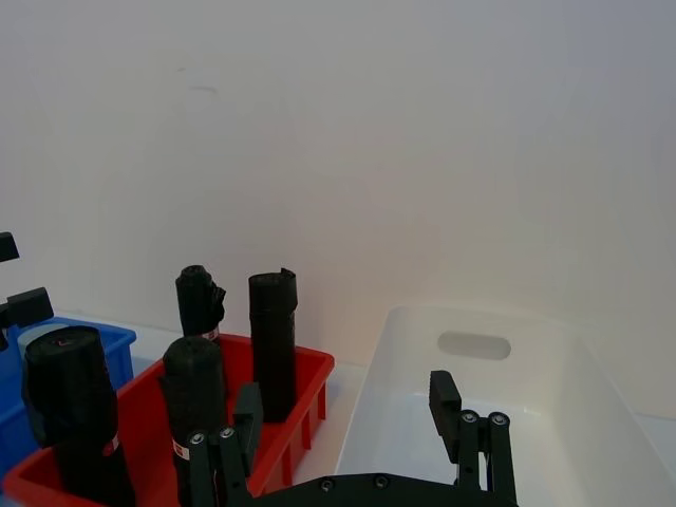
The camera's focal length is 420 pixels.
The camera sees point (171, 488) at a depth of 37.1 centimeters.
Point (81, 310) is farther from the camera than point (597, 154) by 27.8 centimeters.
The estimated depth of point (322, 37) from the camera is 45.3 centimeters.
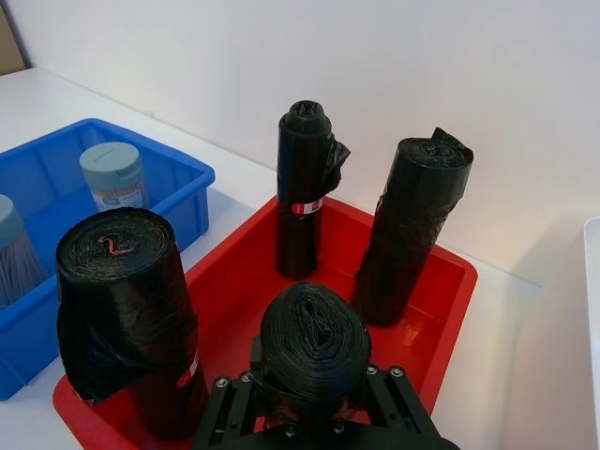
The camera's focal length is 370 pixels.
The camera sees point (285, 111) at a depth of 41.9 centimeters.
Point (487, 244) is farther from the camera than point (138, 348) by 21.7 centimeters.
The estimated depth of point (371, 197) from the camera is 42.3 centimeters.
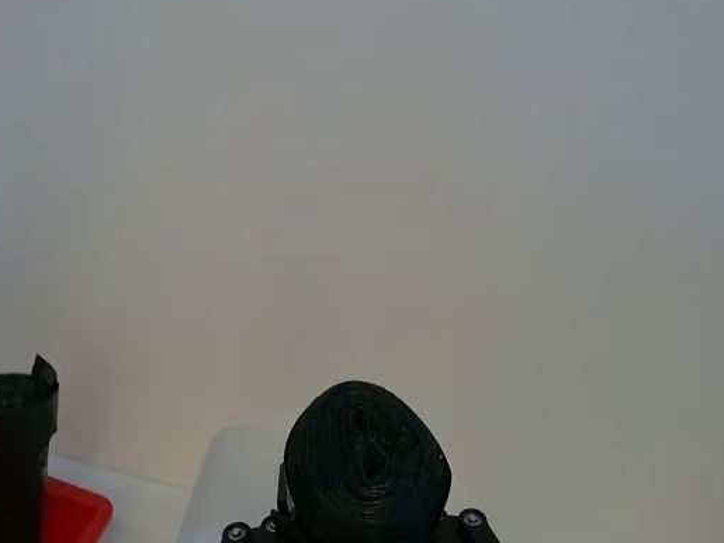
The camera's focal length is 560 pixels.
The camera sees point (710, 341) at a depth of 41.9 centimeters.
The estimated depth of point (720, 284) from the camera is 40.3 centimeters.
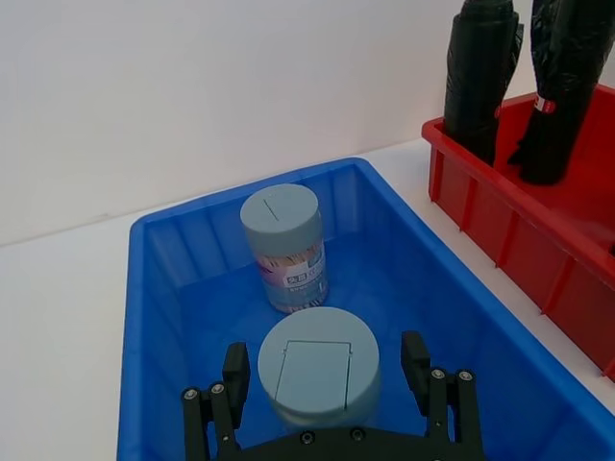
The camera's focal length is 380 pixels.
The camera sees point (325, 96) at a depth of 38.4 centimeters.
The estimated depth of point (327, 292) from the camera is 27.6 centimeters.
